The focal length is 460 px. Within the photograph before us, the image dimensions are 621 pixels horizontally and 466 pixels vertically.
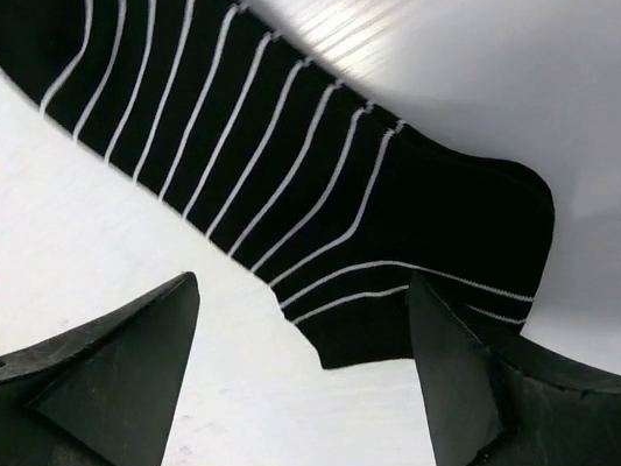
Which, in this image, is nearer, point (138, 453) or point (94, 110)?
point (138, 453)

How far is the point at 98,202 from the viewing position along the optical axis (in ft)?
0.647

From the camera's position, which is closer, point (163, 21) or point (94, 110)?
point (163, 21)

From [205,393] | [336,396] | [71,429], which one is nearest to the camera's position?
[71,429]

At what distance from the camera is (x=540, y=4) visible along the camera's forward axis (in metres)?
0.100

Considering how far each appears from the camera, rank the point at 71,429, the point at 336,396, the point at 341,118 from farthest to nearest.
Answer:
the point at 336,396, the point at 341,118, the point at 71,429

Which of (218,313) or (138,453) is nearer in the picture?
(138,453)

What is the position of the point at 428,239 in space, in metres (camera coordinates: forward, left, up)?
(0.134, -0.035, -0.002)

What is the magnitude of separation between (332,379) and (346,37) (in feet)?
0.429

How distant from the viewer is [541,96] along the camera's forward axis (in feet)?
0.355

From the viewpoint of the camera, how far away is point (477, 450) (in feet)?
0.274

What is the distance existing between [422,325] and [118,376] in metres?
0.080

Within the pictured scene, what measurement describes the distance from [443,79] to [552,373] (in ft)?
0.248

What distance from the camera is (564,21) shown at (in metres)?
0.099

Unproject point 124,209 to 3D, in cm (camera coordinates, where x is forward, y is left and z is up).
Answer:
(19.2, 7.8, 1.0)

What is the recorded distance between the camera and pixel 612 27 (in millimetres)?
96

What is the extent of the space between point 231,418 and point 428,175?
0.173 m

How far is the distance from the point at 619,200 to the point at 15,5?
188 millimetres

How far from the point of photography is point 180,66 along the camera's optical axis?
0.141 meters

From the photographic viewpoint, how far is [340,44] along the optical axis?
12.2cm

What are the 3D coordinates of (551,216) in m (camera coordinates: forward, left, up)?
(0.119, -0.063, 0.004)

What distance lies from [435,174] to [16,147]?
18.2 cm

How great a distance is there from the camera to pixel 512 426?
69mm
